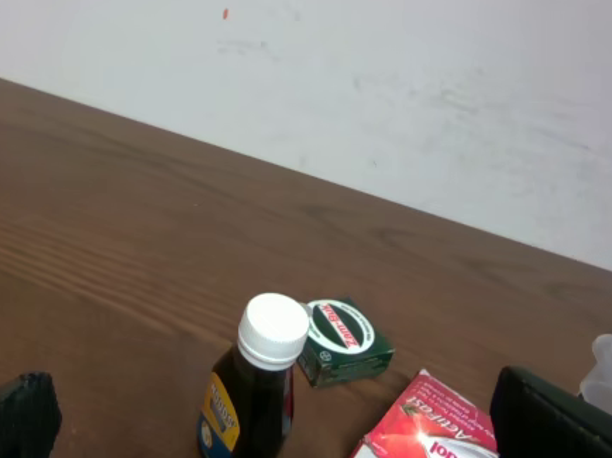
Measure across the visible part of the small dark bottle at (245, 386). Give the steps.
Actual span: about 4.1 cm
Edge pixels: (211, 377), (292, 400)
Apparent span = sqrt((292 - 211)^2 + (400 - 377)^2) = 84 px
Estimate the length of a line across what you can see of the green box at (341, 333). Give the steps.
Actual span: about 6.0 cm
Edge pixels: (336, 301), (350, 380)
Apparent span = sqrt((350 - 336)^2 + (380 - 301)^2) = 80 px
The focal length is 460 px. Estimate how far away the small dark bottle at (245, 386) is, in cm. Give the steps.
Depth = focal length * actual span / apparent span = 460 * 4.1 / 84 = 22.5 cm
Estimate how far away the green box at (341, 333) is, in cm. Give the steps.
Depth = focal length * actual span / apparent span = 460 * 6.0 / 80 = 34.5 cm
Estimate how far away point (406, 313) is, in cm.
41.4
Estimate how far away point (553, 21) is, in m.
0.48
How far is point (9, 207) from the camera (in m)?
0.41
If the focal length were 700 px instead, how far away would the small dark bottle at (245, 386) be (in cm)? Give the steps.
Depth = focal length * actual span / apparent span = 700 * 4.1 / 84 = 34.2 cm
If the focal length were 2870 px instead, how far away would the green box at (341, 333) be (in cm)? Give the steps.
Depth = focal length * actual span / apparent span = 2870 * 6.0 / 80 = 215.2 cm
